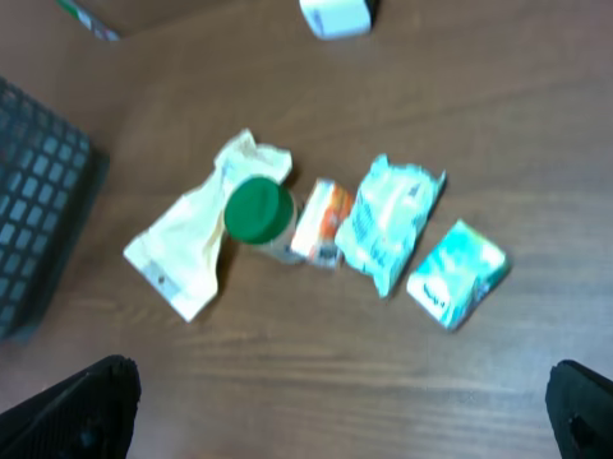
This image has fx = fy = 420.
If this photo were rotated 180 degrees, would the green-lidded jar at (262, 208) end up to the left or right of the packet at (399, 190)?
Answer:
Right.
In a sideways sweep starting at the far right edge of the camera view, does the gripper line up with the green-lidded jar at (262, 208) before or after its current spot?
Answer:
After.
